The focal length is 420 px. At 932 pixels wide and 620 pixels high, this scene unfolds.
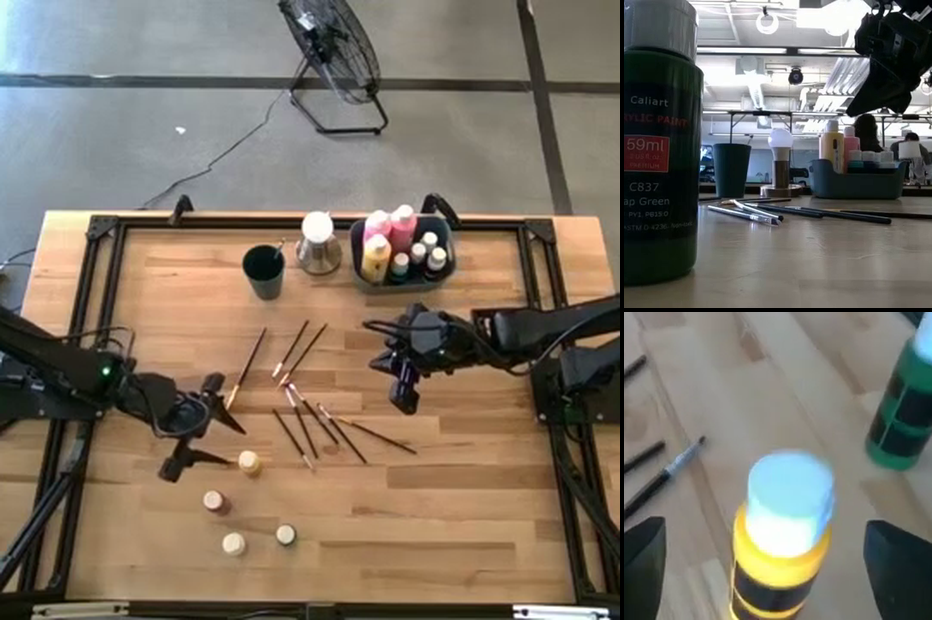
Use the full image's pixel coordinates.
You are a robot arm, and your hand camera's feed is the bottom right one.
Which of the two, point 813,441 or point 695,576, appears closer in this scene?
point 695,576

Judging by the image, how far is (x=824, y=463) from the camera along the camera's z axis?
265mm

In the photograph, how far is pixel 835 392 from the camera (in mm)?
309

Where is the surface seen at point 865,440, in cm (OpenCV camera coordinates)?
(5.5, -1.7, 27.7)

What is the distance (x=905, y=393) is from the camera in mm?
227

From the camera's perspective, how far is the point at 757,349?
13.08 inches

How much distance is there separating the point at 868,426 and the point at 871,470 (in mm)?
38

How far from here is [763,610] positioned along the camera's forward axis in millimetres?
161

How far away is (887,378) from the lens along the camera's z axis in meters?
0.33

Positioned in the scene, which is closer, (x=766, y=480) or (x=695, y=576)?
(x=766, y=480)

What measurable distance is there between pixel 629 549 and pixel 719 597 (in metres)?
0.13

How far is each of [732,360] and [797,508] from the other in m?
0.22

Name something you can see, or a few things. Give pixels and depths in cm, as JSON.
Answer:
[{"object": "green bottle", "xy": [923, 383], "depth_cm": 21.8}, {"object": "yellow paint bottle", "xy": [782, 548], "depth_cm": 13.2}]

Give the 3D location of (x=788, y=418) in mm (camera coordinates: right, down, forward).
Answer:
(6, -32, 287)

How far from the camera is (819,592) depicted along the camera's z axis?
211mm

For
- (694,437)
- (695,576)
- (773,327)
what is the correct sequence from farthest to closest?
(773,327) → (694,437) → (695,576)

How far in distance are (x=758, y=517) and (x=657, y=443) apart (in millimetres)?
150

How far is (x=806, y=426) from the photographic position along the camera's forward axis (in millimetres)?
284
